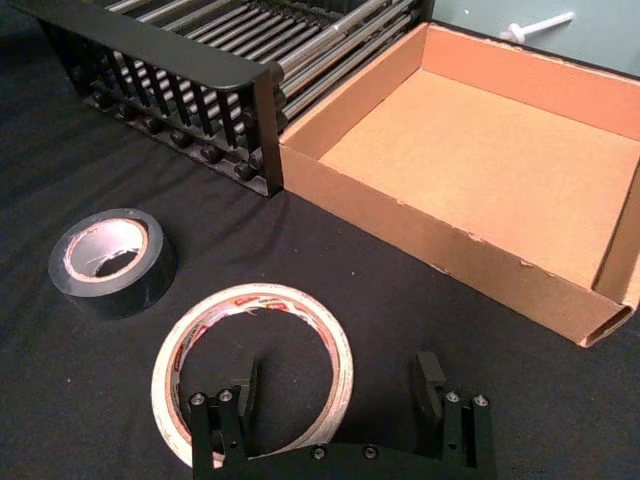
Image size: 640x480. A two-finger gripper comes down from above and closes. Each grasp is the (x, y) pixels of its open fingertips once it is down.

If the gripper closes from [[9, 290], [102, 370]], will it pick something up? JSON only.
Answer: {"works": false, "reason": "misses"}

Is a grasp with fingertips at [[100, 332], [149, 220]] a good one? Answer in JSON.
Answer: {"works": true}

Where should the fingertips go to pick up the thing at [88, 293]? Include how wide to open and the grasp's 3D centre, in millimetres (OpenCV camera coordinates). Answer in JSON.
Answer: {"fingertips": [[50, 313], [183, 231]], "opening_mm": 81, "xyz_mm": [-114, 13, 223]}

